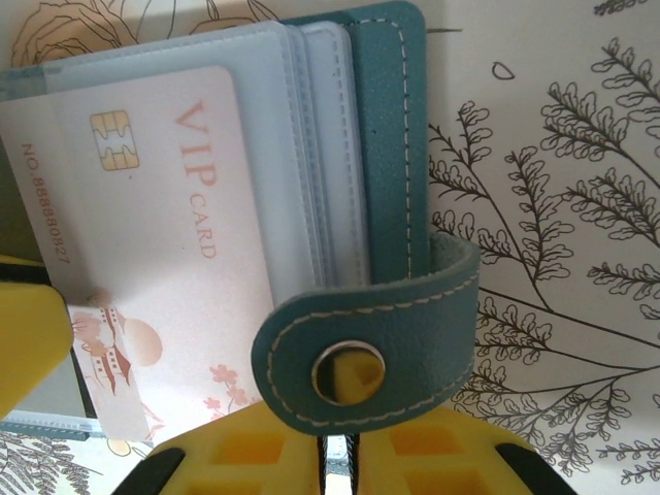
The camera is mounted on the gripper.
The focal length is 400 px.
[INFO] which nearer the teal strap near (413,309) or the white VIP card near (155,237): teal strap
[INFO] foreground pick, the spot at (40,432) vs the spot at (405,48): spot at (405,48)
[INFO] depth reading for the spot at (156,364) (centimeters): 9.5
